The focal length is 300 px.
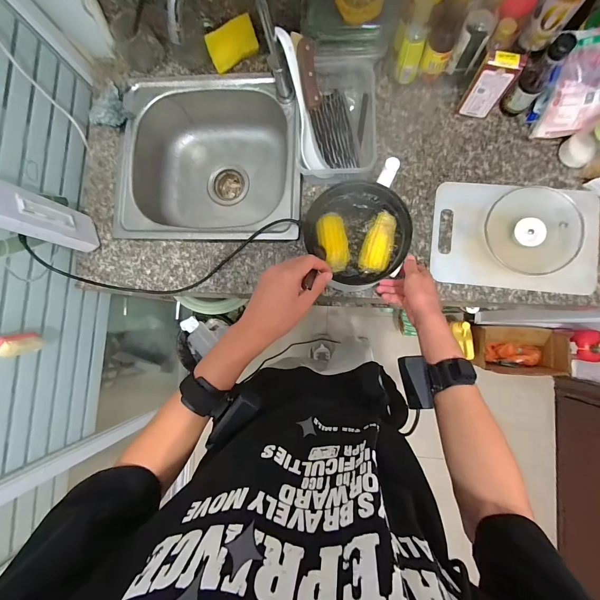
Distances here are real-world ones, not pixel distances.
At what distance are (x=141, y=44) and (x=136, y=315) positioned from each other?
77.0 centimetres

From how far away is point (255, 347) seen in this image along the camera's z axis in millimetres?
368

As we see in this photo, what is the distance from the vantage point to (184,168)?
791 millimetres

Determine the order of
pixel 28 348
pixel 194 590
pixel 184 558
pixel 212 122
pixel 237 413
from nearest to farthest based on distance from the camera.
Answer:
pixel 194 590
pixel 184 558
pixel 237 413
pixel 28 348
pixel 212 122

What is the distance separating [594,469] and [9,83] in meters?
2.157

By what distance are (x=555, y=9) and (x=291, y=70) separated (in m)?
0.454

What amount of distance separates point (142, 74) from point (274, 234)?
1.617 ft

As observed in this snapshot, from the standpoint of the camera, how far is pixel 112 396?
1.375m

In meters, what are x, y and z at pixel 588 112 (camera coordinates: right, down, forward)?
(0.498, -0.324, 0.525)

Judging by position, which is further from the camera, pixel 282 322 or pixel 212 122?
pixel 212 122

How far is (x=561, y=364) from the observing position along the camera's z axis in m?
1.110

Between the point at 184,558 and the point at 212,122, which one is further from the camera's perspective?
the point at 212,122

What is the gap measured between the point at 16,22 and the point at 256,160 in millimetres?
489

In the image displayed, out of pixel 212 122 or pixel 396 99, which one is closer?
pixel 396 99

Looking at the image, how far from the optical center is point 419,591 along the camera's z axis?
181 mm

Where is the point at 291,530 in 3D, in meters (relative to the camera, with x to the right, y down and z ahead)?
(-0.006, 0.165, 0.219)

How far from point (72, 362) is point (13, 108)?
1.709 feet

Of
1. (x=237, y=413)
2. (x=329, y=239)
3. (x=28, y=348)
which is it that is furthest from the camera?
(x=28, y=348)

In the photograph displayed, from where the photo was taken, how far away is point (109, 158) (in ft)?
2.232

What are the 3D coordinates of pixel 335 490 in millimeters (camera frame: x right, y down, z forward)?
(29, 156, 250)

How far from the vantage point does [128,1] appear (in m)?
0.613

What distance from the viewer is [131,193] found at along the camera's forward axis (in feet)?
2.200

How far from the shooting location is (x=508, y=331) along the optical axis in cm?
117.4
